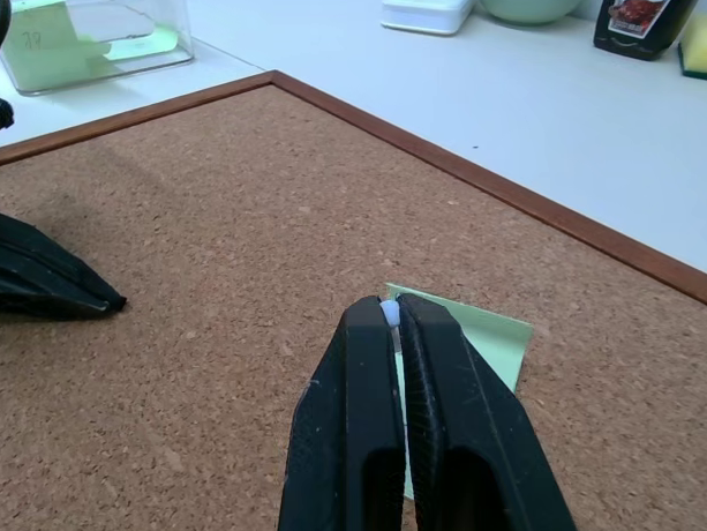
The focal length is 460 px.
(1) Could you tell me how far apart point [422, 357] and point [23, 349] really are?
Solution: Just about 15.3cm.
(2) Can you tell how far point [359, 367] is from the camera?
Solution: Approximately 6.9cm.
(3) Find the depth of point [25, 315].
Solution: 16.7cm from the camera.
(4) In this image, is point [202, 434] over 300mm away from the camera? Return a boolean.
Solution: False
